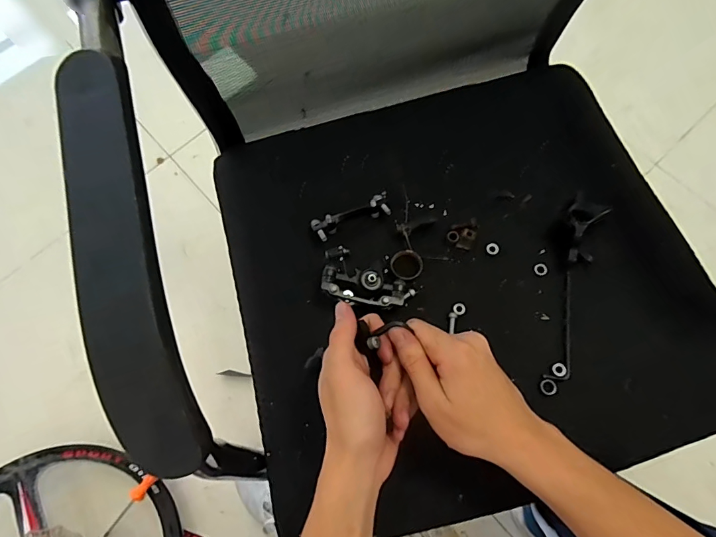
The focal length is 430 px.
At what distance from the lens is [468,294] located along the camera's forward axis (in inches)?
17.25

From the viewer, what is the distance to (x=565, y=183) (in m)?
0.468

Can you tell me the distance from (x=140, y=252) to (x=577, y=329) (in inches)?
15.02

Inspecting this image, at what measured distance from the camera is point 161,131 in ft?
3.378

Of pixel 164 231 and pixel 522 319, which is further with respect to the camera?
pixel 164 231

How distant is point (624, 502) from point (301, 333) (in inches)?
11.21

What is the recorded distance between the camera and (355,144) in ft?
1.635

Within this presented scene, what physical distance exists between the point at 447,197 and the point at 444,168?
39 millimetres

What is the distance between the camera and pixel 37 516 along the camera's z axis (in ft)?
2.450

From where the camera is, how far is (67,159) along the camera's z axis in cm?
26.5

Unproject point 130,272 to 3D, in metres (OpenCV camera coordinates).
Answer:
(-0.127, 0.002, 0.240)

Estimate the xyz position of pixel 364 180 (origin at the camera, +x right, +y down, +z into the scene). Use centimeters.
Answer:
(0.8, -10.0, 48.7)

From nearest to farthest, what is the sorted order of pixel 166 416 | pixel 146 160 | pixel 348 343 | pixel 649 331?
pixel 166 416, pixel 348 343, pixel 649 331, pixel 146 160

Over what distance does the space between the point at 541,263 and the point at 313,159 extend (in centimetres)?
27.3

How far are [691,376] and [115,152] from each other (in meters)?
0.507

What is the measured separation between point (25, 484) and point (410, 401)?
0.813 m

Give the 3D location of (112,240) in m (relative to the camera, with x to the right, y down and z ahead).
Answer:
(-0.141, -0.016, 0.247)

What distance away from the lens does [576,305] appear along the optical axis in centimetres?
42.2

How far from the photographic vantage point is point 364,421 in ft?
0.949

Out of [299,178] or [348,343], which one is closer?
[348,343]

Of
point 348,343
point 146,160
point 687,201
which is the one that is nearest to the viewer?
point 348,343

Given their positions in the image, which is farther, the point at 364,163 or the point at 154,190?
the point at 154,190

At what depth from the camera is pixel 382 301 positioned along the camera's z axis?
411 millimetres
